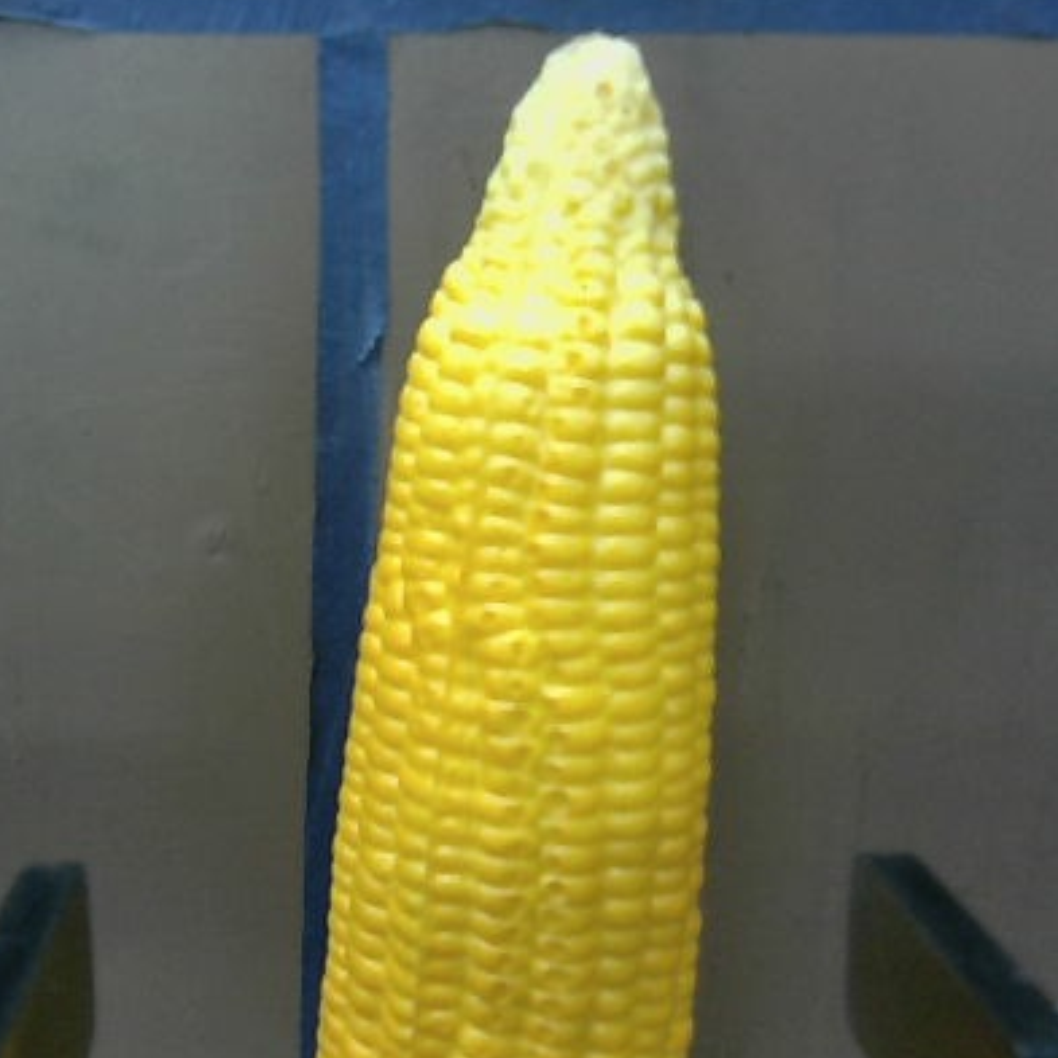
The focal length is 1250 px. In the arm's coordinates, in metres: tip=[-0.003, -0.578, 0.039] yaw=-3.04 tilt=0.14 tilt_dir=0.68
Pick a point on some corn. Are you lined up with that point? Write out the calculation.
Corn: at (526, 760)
Going straight down, the gripper lands at: (458, 887)
Error right in the image ≈ 0.008 m
Error up in the image ≈ 0.020 m
Image right, in the arm's axes = (cos(yaw), sin(yaw)) = (cos(-3.04), sin(-3.04)) = (-0.995, -0.101)
Image up, in the arm's axes = (-sin(yaw), cos(yaw)) = (0.101, -0.995)
Move = error right × image right + error up × image up = 0.008 × (-0.995, -0.101) + 0.020 × (0.101, -0.995) = (-0.006, -0.021) m
New position = tip + move = (-0.003, -0.578) + (-0.006, -0.021) = (-0.009, -0.599) m
Length of the move = √((-0.006)² + (-0.021)²) = 0.022 m
Lined up (within 0.02 m)? 0.022 ≥ 0.02, so no
